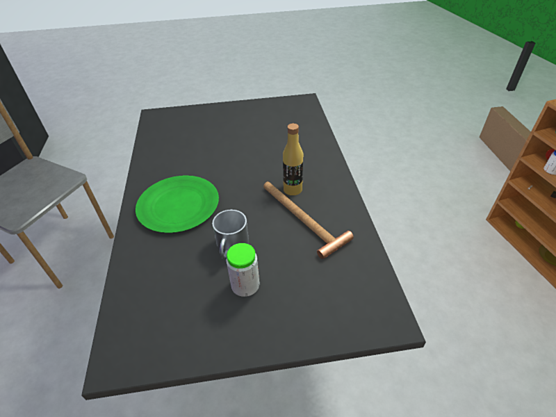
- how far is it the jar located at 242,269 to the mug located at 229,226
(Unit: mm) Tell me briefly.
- Approximately 231 mm.
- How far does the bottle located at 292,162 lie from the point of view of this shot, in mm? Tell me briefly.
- Roughly 1109 mm from the viewpoint.
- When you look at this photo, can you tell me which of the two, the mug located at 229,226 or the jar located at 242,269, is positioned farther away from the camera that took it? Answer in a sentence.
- The mug is more distant.
